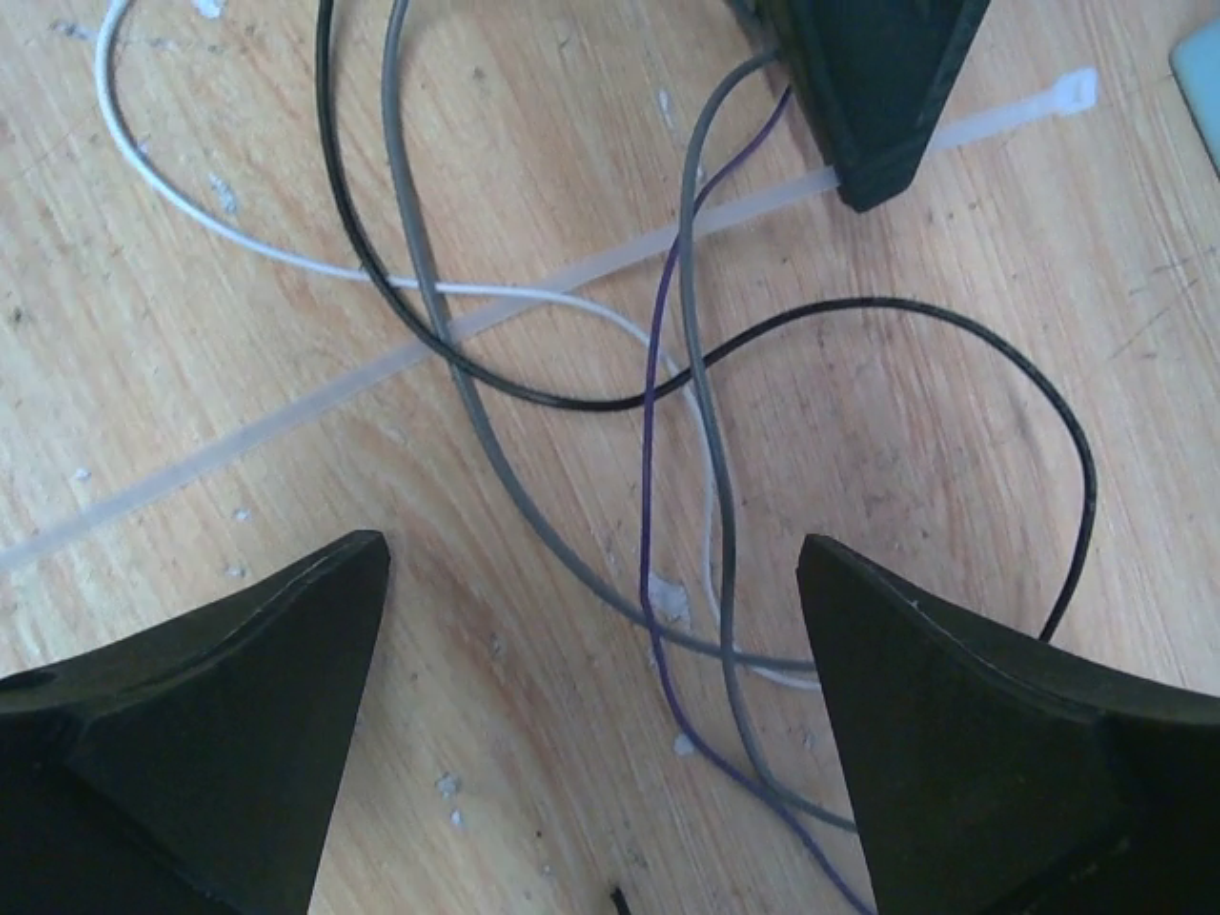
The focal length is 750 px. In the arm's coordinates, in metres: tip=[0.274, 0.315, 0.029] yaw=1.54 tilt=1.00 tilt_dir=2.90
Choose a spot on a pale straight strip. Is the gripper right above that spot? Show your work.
Pale straight strip: pixel (1074, 94)
Going straight down, the gripper lands at: (561, 550)
Gap right in the picture ~ 0.165 m
Gap up in the picture ~ 0.140 m
Picture right, in the arm's axes = (cos(yaw), sin(yaw)) = (cos(1.54), sin(1.54)) = (0.031, 1.000)
Picture up, in the arm's axes = (-sin(yaw), cos(yaw)) = (-1.000, 0.031)
Move = gap right * picture right + gap up * picture up = 0.165 * (0.031, 1.000) + 0.140 * (-1.000, 0.031) = (-0.135, 0.169) m
New position = tip + move = (0.274, 0.315) + (-0.135, 0.169) = (0.139, 0.484) m
Length of the move = sqrt((-0.135)**2 + 0.169**2) = 0.216 m
Lined up (within 0.02 m)? 0.216 >= 0.02, so no
